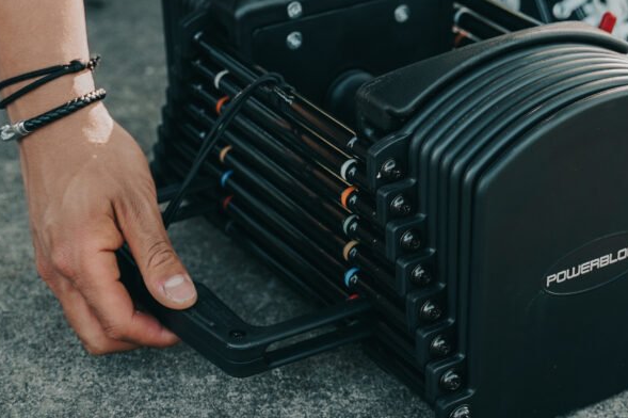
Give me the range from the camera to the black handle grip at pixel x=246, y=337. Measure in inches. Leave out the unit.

41.3

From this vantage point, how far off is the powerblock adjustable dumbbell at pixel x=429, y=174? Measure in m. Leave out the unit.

1.020

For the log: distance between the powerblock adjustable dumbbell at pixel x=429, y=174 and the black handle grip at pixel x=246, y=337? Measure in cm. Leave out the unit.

12.6

